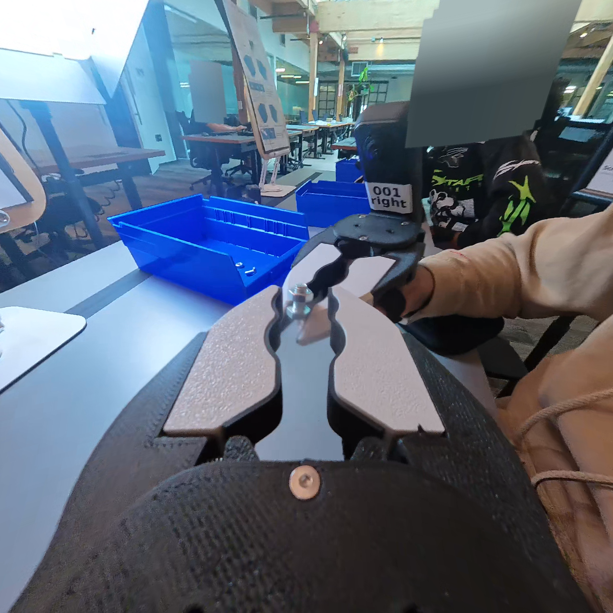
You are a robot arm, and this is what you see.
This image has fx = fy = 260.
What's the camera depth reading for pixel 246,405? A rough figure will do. 0.07 metres
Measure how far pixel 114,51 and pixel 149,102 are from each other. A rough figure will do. 6.05 metres
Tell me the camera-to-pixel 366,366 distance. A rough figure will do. 0.08 metres
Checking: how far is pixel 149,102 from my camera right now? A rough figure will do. 4.77 metres
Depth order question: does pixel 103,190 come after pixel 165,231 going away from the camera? yes
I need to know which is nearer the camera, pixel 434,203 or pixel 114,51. pixel 114,51
